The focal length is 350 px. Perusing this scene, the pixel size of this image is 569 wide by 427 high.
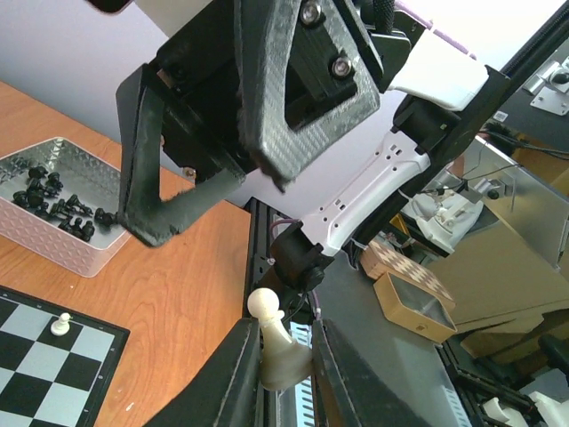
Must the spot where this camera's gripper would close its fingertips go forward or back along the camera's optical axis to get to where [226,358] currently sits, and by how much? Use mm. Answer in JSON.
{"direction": "back", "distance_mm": 25}

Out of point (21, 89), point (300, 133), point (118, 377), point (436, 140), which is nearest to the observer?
point (300, 133)

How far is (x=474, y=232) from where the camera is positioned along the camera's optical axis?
1.558m

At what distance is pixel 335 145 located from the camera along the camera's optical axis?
2.596ft

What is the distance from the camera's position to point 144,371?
14.98 inches

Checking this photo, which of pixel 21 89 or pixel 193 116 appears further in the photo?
pixel 21 89

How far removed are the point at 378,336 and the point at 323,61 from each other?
26.65 inches

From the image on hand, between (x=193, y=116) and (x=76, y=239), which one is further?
(x=76, y=239)

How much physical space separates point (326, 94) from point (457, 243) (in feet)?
5.116

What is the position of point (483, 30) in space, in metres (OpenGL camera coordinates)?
(0.405, 0.369, -0.691)

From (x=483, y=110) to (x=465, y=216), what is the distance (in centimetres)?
119.9

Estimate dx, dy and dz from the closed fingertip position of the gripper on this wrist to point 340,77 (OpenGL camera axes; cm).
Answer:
(2.0, 8.4, -2.9)

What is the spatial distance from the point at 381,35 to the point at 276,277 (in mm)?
386

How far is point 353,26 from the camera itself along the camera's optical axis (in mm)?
139

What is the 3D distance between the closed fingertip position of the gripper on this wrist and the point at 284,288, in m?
0.440

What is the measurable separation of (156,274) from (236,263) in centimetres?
15.7

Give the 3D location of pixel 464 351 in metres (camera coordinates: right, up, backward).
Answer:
(1.214, -0.911, -2.286)

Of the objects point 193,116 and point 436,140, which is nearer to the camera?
point 193,116

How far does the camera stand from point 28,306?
345 millimetres

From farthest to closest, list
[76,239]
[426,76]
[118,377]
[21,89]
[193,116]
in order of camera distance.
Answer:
[21,89] → [76,239] → [118,377] → [426,76] → [193,116]

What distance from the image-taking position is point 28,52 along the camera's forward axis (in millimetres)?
661

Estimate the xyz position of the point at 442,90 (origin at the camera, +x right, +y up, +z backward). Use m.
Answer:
(0.164, 0.127, -0.353)

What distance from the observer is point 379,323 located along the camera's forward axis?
2.438ft

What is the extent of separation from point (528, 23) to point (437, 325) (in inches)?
25.85

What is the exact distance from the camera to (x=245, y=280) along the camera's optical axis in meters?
0.601

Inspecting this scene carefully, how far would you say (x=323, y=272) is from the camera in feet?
1.652

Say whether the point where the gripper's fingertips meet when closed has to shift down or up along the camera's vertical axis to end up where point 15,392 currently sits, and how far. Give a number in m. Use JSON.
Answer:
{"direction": "down", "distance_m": 0.114}
